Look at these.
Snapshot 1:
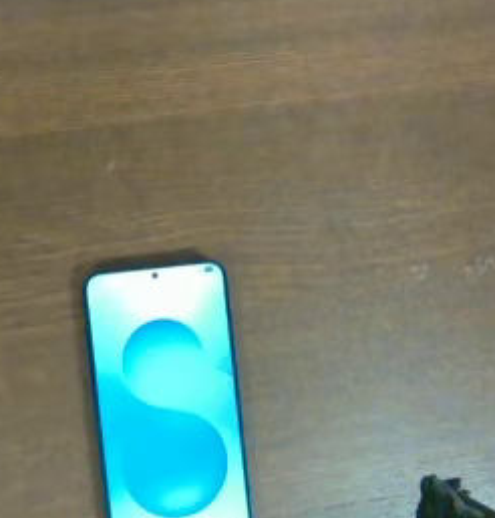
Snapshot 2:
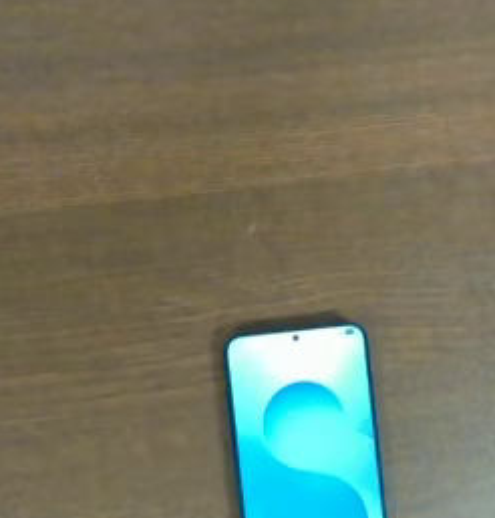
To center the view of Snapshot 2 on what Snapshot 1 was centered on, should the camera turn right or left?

right

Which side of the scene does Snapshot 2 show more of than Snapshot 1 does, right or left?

left

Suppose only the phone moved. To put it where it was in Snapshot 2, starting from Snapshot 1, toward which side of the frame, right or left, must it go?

right

